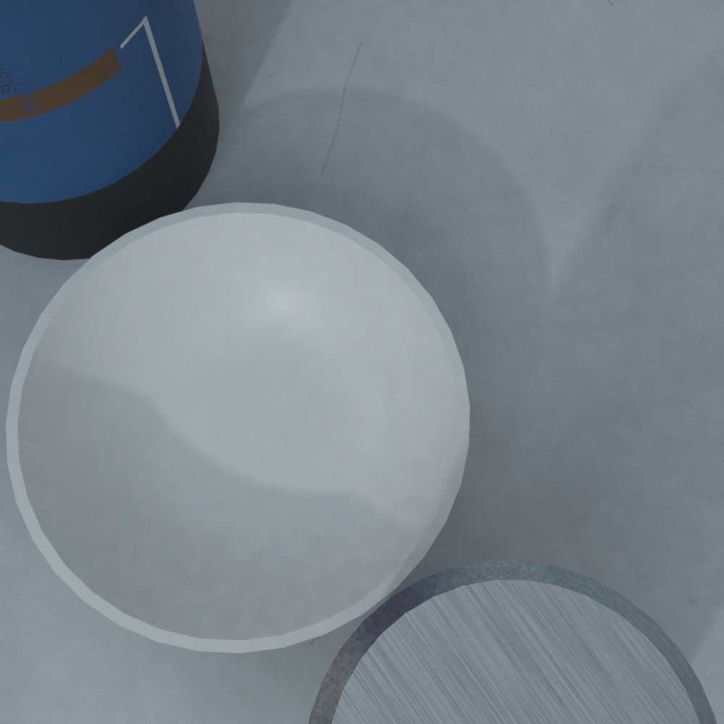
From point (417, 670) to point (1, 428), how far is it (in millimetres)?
172

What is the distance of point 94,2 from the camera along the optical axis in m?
0.24

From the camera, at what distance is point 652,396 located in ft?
1.09

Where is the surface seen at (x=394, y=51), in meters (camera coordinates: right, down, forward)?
(0.010, -0.098, 0.365)

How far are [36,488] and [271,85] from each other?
5.75 inches

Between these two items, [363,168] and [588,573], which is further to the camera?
[363,168]

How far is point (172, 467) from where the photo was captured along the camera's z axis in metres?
0.32

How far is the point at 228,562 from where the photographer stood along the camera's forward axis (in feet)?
1.03

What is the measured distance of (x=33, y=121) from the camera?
10.55 inches

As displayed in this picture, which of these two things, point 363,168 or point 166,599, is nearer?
point 166,599

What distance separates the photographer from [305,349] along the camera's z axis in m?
0.33

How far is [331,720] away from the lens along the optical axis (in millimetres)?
201

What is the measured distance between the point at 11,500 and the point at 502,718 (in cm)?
17.4

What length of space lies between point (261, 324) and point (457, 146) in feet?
0.27

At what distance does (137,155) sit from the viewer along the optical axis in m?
0.30

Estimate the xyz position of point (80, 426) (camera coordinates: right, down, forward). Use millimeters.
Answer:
(-77, 17, 315)

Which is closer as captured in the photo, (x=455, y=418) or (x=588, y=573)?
(x=455, y=418)
